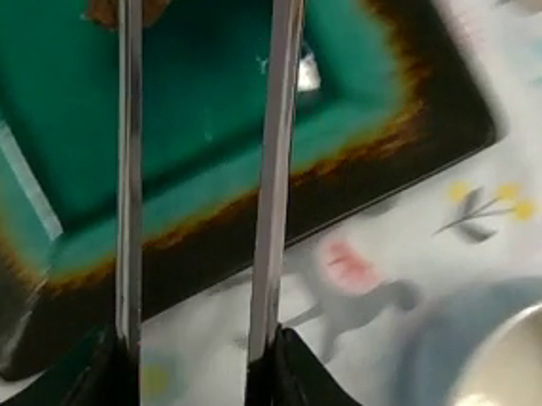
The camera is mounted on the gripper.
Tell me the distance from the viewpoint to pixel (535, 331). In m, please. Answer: 0.284
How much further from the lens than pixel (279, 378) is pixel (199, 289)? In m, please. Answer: 0.145
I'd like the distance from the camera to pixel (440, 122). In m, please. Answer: 0.275
